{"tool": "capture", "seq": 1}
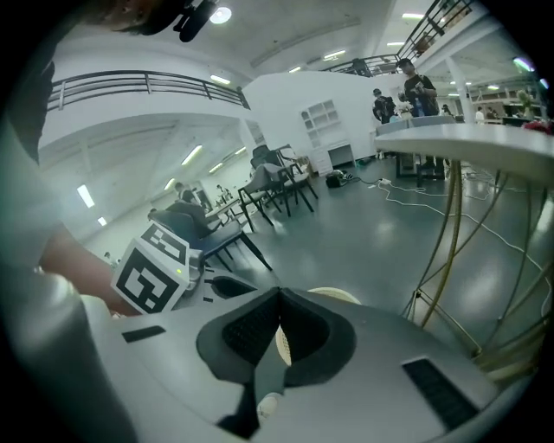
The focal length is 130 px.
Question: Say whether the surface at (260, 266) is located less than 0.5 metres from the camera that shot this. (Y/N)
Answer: N

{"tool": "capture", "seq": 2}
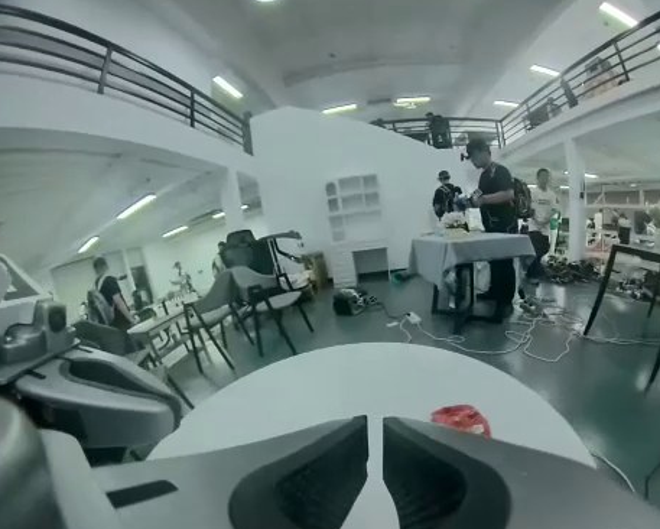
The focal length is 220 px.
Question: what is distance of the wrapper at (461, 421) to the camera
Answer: 0.16 metres

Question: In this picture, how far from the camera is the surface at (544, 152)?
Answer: 3.42 metres

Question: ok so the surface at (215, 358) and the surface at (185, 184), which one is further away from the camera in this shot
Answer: The surface at (185, 184)

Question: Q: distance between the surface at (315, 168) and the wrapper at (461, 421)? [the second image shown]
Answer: 4.71 metres

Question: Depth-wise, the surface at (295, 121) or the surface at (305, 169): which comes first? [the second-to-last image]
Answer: The surface at (305, 169)

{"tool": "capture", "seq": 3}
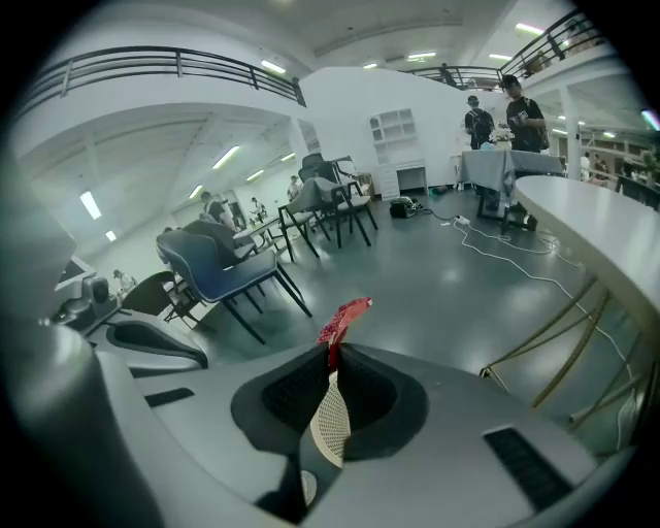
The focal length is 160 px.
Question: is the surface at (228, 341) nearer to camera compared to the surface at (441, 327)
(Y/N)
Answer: N

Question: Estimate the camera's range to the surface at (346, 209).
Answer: 1.55 metres

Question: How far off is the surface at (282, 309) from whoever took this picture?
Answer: 1.19 metres

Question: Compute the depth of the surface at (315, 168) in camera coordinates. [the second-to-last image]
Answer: 4.36 metres

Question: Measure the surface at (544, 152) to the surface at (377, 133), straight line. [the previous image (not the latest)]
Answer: 3.90 metres

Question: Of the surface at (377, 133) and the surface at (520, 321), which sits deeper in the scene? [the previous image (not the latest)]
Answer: The surface at (377, 133)

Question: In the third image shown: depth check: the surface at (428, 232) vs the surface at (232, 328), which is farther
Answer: The surface at (428, 232)

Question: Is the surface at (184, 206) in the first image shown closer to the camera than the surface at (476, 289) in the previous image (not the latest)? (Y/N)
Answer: Y

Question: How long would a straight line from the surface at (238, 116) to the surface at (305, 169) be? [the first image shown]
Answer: 2.57 metres

